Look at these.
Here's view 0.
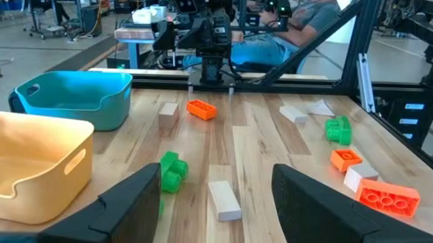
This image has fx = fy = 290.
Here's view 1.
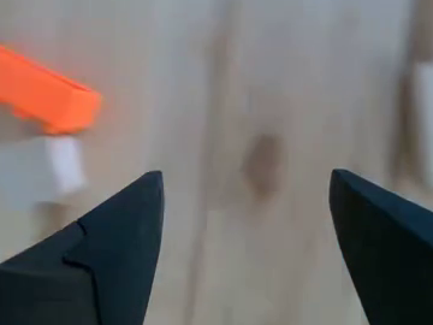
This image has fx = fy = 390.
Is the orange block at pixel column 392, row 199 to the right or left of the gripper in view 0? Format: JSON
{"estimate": "right"}
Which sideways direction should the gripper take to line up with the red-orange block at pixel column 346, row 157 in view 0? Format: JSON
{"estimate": "right"}
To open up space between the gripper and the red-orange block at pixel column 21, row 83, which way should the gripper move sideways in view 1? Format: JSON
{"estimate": "right"}
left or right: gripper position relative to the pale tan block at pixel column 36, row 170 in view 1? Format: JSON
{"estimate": "right"}
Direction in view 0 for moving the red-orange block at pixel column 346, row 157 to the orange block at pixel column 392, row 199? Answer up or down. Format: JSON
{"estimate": "down"}
